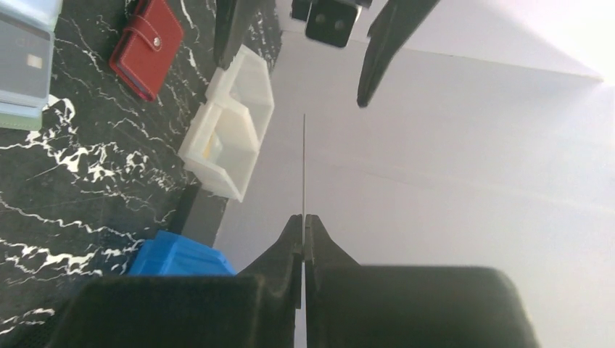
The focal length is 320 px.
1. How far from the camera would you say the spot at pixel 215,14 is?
The depth is 527 mm.
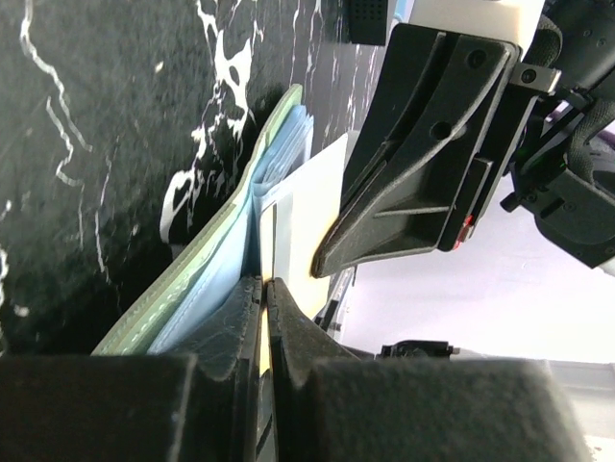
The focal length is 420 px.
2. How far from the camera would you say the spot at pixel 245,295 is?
The depth is 118 mm.
